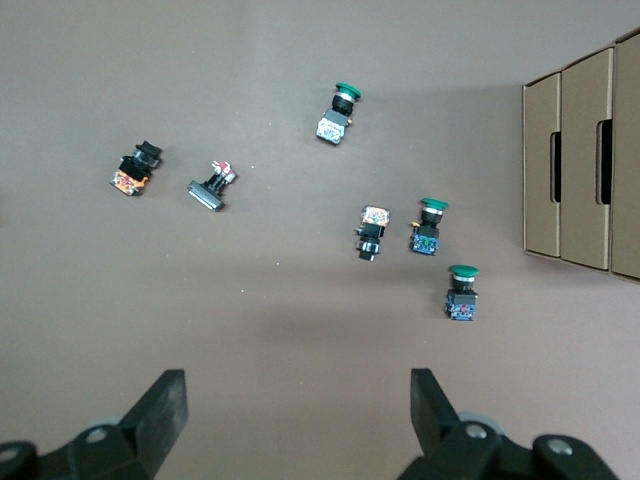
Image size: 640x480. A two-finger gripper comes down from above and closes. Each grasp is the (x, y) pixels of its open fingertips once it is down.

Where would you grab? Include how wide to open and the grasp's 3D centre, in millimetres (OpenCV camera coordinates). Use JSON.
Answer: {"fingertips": [[404, 221], [442, 228]], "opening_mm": 57, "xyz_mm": [146, -24, 562]}

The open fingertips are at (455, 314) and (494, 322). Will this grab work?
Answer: No

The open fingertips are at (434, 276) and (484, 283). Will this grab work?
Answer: Yes

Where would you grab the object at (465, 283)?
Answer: [[440, 284], [478, 290]]

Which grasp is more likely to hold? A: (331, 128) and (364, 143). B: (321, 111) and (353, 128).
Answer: B

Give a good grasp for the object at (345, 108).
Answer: [[320, 107], [357, 126]]

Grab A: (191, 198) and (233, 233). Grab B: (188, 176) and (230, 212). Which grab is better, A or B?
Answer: B

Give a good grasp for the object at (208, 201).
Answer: [[195, 205], [235, 158]]

